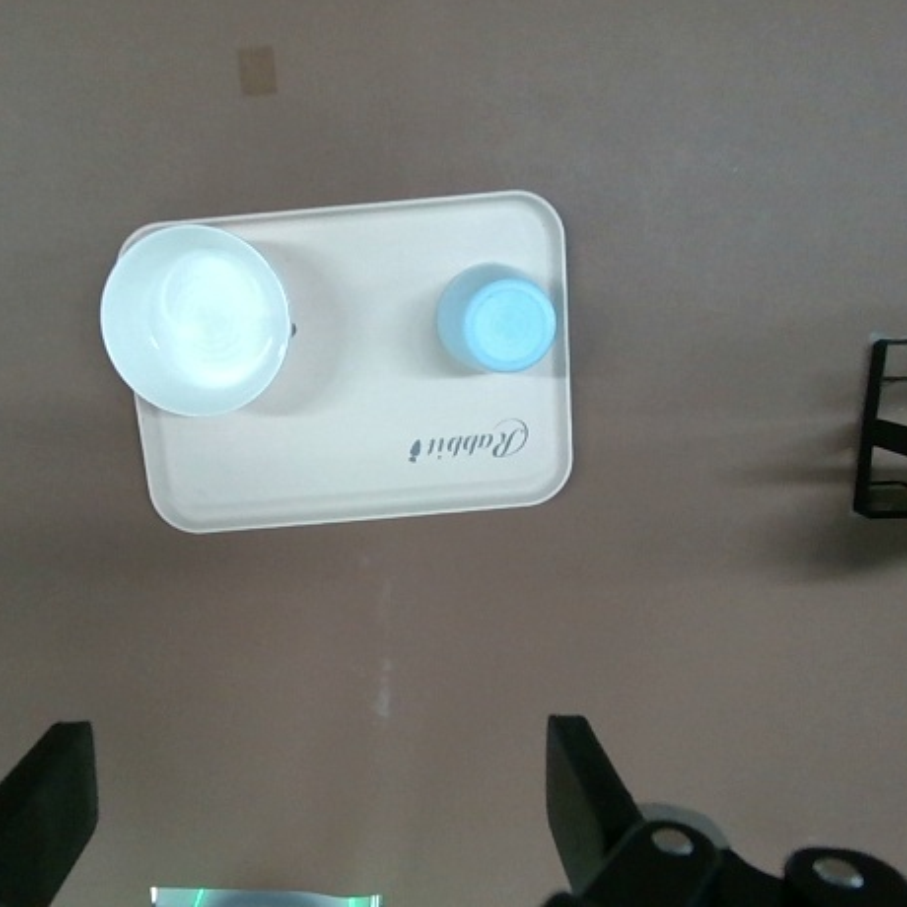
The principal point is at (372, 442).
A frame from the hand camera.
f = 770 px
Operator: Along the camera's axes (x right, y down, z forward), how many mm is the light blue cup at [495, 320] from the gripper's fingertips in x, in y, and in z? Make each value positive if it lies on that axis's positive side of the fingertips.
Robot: (82, -133, 282)
